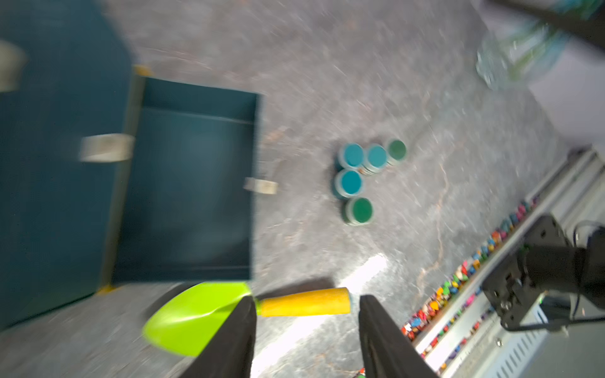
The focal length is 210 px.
Q: What's the distance from my viewpoint to the green trowel located at [196, 313], in centimetres?
A: Close to 22.6 cm.
Q: What's the distance from my viewpoint to the point at [98, 360], in centimetres?
A: Close to 20.7 cm.
Q: What's the distance from my viewpoint to the point at [475, 31], in centimetres?
A: Close to 43.4 cm.
Q: What's the distance from my viewpoint to the point at [541, 276], in centimetres?
A: Close to 30.1 cm.
Q: What's the distance from my viewpoint to the point at [352, 364], in centimetres?
A: Close to 25.7 cm.
Q: What's the distance from my viewpoint to the point at [69, 225], in centimetres?
A: Close to 13.2 cm.
